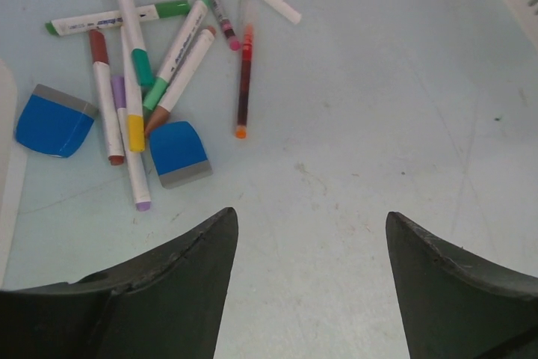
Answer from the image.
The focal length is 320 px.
**Question:** To keep clear of the blue eraser block at (57, 115), should the operator jog the gripper to the right or left, as seen in the camera image?
[A] left
[B] right
**Answer:** [B]

**Question:** If one arm comes in from the left edge of the photo and another from the right, which arm is nearer to the blue eraser block at (57, 115), right or left?
[A] left
[B] right
**Answer:** [A]

